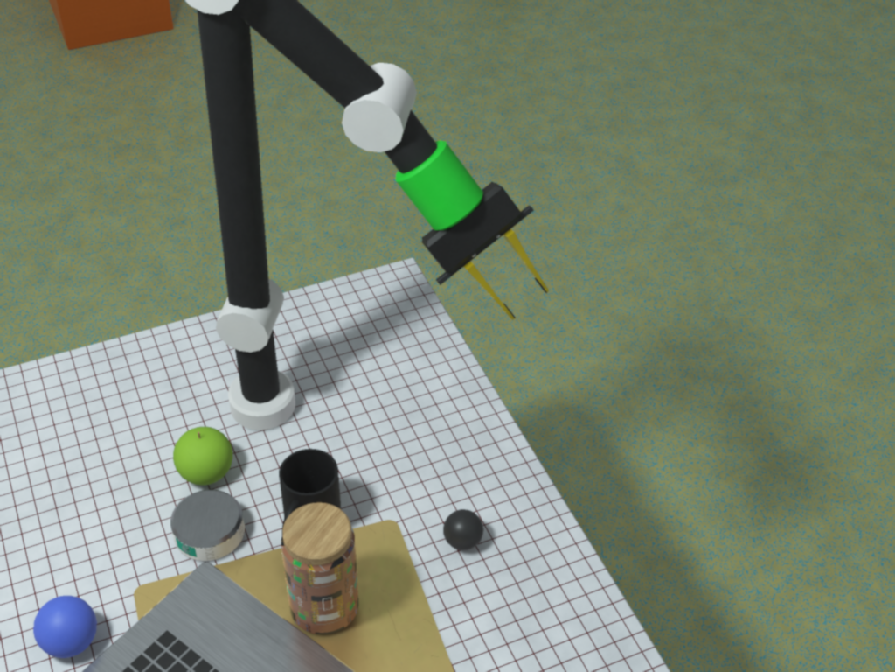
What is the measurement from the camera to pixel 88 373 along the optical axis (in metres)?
1.625

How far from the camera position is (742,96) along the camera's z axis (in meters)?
3.536

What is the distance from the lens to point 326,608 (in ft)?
4.280

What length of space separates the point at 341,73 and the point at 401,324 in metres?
0.557

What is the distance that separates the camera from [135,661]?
130.5 centimetres

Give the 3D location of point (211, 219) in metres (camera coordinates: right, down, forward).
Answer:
(-0.612, -0.302, 3.091)

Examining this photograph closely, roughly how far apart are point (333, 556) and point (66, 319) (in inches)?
69.87

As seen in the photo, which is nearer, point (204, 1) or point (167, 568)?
point (204, 1)

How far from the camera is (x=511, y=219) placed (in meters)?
1.318

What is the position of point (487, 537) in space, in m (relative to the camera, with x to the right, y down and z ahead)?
(0.048, 0.244, 1.447)

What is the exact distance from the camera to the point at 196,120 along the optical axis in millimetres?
3398

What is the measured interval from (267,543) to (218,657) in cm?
16.4

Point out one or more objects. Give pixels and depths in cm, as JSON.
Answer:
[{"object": "jar", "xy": [320, 568], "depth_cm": 125.3}, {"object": "ball", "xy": [463, 529], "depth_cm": 140.1}]

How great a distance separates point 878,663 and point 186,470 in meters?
1.428

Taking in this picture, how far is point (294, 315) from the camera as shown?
1.713 metres

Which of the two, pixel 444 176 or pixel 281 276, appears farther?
pixel 281 276

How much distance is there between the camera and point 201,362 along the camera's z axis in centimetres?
164.3

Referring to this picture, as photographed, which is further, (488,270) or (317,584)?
(488,270)
